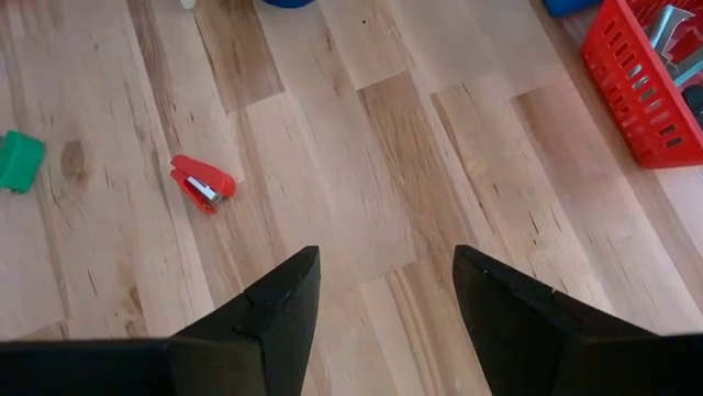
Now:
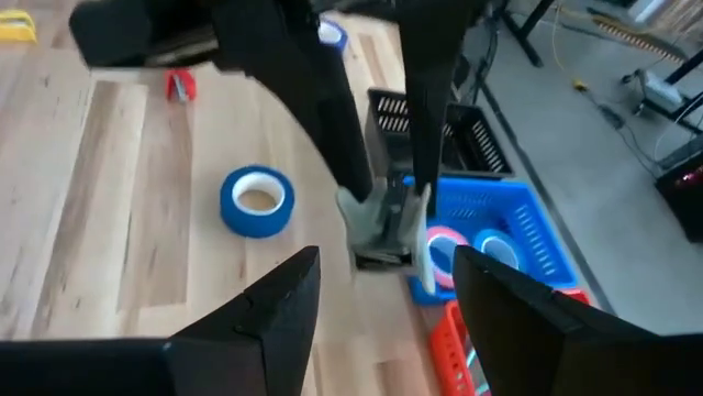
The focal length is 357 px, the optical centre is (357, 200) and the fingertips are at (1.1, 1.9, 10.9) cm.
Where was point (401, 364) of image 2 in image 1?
[546, 92]
